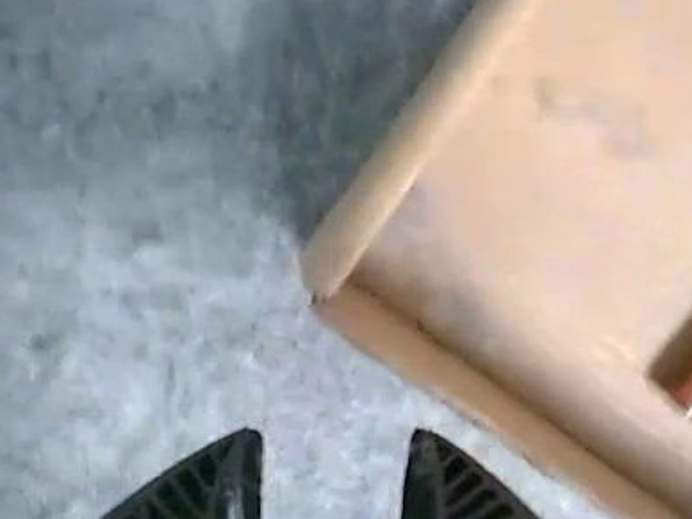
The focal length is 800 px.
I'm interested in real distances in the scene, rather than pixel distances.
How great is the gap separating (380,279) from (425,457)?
66 mm

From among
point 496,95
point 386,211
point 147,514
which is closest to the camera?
point 147,514

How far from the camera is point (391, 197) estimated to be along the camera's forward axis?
126 millimetres

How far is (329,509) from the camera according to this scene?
18.8 cm

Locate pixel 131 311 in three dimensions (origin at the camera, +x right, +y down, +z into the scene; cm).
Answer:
(-4.8, 1.2, 18.0)

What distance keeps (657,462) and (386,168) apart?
10.9 cm

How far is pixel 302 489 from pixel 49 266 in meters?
0.077

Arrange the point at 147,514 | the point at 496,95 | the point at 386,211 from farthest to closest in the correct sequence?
the point at 496,95, the point at 386,211, the point at 147,514

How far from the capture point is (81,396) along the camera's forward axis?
0.182 meters

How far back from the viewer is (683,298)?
7.17 inches

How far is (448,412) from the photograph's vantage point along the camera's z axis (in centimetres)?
18.6

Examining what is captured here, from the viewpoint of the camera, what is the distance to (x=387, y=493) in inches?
7.39

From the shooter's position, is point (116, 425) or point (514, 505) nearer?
point (514, 505)

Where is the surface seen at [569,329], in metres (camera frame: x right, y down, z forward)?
(0.050, 0.016, 0.182)

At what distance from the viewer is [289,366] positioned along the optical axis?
0.183 meters

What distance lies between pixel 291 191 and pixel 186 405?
55mm

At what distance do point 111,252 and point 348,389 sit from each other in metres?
0.062

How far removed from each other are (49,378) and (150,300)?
0.030 meters

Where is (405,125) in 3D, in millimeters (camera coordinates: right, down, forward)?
(10, -22, 133)

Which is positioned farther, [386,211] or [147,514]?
[386,211]

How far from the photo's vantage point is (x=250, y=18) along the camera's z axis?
0.568 feet

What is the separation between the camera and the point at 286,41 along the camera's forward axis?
0.174m

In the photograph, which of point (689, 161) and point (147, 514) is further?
point (689, 161)
